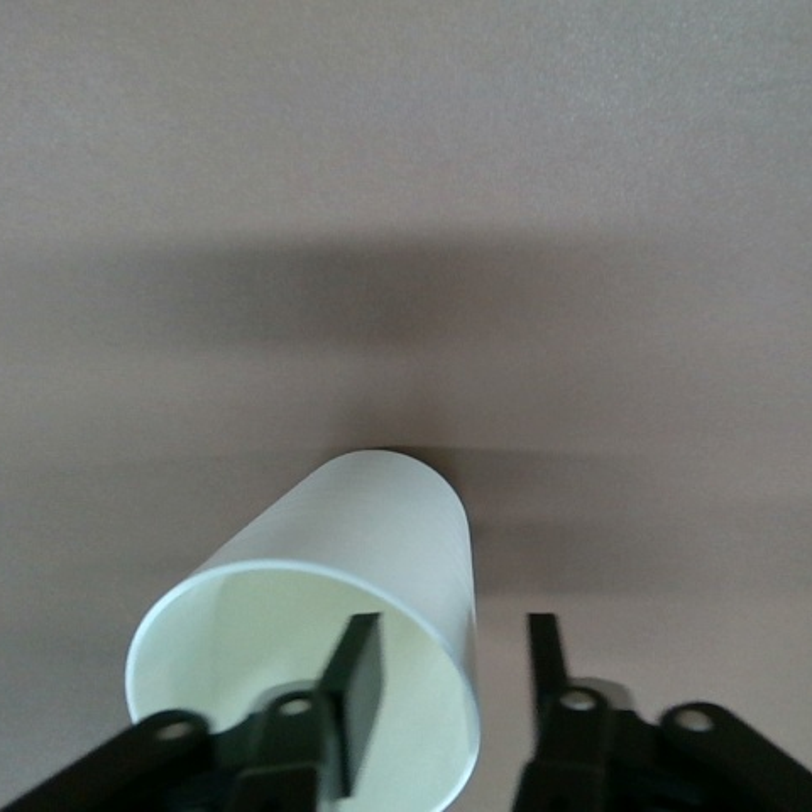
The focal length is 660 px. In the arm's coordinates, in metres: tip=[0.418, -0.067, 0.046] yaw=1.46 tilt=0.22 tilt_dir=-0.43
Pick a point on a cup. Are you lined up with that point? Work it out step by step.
Cup: at (374, 559)
Where the gripper would land: (470, 551)
Gap right in the image ≈ -0.013 m
Gap up in the image ≈ 0.036 m
Image right, in the arm's axes = (cos(yaw), sin(yaw)) = (cos(1.46), sin(1.46)) = (0.111, 0.994)
Image up, in the arm's axes = (-sin(yaw), cos(yaw)) = (-0.994, 0.111)
Move = gap right × image right + gap up × image up = -0.013 × (0.111, 0.994) + 0.036 × (-0.994, 0.111) = (-0.037, -0.009) m
Goal = tip + move = (0.418, -0.067) + (-0.037, -0.009) = (0.381, -0.076) m
Length of the move = √((-0.037)² + (-0.009)²) = 0.038 m
Lined up (within 0.02 m)? 0.038 ≥ 0.02, so no
